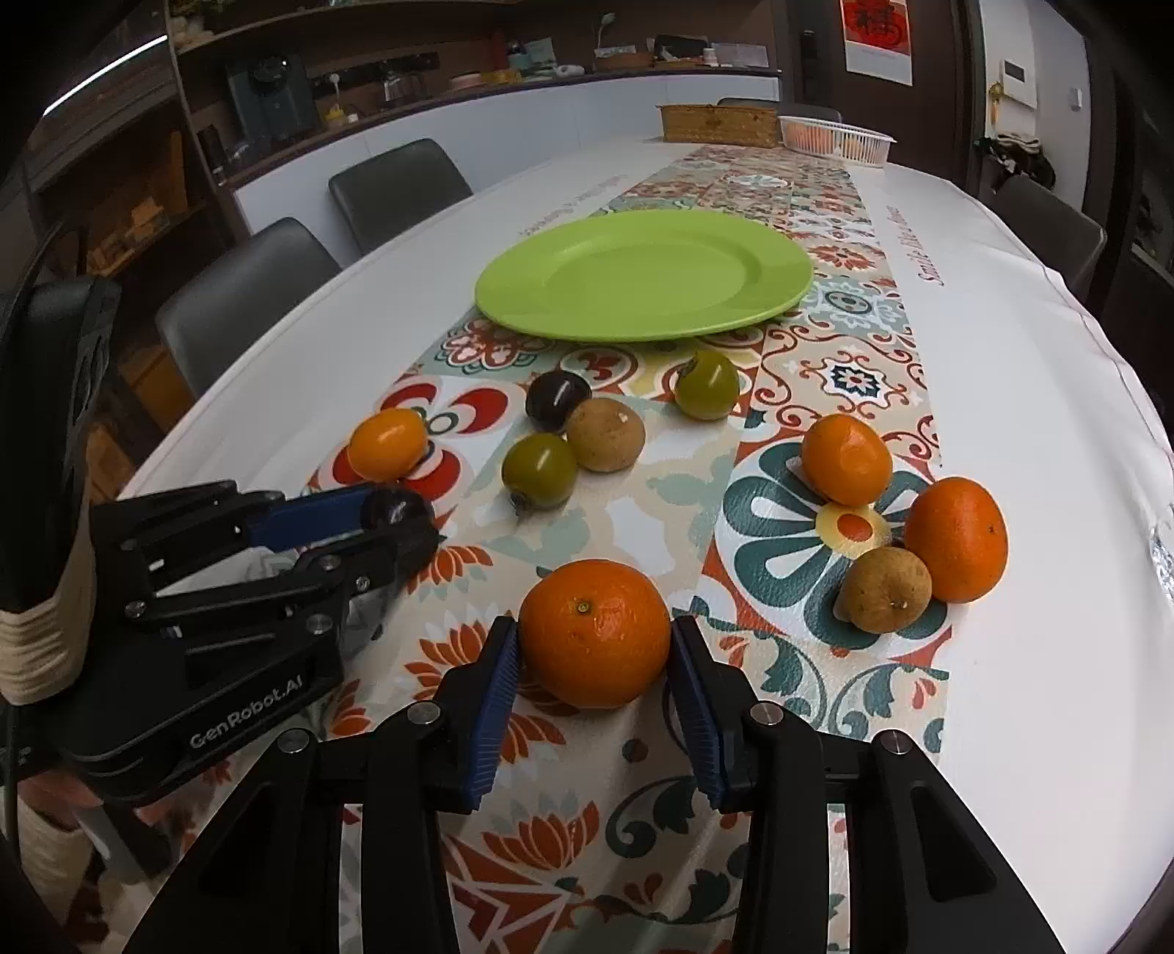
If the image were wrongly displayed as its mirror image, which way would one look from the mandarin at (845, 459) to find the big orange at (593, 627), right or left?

right

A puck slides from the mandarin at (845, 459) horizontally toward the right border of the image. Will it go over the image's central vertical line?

no

